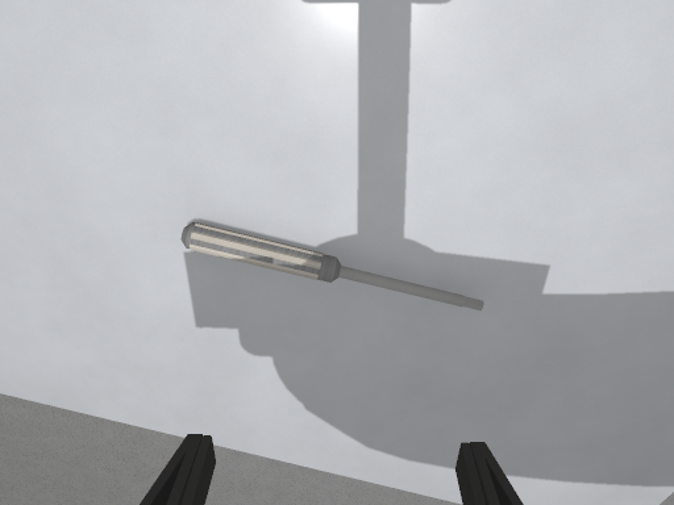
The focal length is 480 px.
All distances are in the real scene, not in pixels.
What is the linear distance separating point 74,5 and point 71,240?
11.0 centimetres

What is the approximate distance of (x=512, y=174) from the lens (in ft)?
0.702

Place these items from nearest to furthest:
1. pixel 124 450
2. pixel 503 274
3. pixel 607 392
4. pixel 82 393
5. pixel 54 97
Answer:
pixel 54 97 < pixel 503 274 < pixel 607 392 < pixel 82 393 < pixel 124 450

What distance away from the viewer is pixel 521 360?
0.881ft

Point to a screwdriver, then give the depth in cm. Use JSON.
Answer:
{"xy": [302, 262], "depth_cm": 22.7}

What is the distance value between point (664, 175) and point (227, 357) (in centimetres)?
23.7

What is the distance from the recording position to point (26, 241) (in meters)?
0.244

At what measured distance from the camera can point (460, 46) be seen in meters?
0.189

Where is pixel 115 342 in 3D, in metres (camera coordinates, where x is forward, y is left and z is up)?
(0.276, 0.127, -0.052)

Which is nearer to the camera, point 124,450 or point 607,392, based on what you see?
point 607,392

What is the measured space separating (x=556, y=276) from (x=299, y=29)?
16.7 centimetres

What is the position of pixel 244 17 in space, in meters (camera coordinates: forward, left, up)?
(0.187, 0.036, 0.091)

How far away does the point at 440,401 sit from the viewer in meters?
0.288

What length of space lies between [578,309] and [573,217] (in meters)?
0.055

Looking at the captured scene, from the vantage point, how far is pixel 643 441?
29.6 cm

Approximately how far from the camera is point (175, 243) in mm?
241

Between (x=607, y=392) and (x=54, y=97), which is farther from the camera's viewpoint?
(x=607, y=392)

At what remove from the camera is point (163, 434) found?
153.0cm
